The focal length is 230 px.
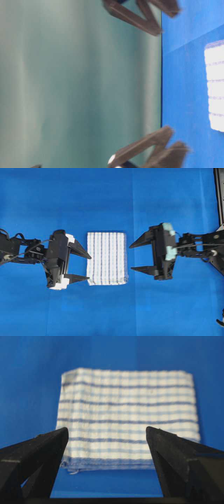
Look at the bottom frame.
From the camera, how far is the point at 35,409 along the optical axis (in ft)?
1.052

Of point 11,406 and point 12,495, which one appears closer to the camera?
point 12,495

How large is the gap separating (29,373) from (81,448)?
0.154 m

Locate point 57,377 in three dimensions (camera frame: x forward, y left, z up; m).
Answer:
(0.343, 0.080, 0.069)

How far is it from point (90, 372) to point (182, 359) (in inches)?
5.64

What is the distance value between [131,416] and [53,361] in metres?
0.157

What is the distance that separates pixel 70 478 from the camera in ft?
0.919

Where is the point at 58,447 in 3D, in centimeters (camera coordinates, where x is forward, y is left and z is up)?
(13.7, 3.1, -1.4)

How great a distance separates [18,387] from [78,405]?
0.105 m

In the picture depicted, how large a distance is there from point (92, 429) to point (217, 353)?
228mm

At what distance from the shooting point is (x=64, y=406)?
306mm

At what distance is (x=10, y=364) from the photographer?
357 millimetres

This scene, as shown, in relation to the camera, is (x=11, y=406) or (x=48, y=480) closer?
(x=48, y=480)

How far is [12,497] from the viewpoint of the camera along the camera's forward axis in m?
0.079

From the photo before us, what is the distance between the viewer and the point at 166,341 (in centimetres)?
36.5

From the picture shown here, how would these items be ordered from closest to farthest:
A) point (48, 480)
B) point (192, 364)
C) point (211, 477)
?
point (211, 477) → point (48, 480) → point (192, 364)

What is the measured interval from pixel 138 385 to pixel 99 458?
11.7 centimetres

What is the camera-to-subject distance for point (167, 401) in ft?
1.012

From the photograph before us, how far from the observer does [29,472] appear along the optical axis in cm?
9.3

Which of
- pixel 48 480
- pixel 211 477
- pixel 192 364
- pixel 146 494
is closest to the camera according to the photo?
pixel 211 477

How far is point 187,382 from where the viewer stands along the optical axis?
1.069 ft

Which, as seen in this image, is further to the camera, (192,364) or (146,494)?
(192,364)

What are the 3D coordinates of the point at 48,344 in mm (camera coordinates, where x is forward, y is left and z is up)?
(372, 101, 130)
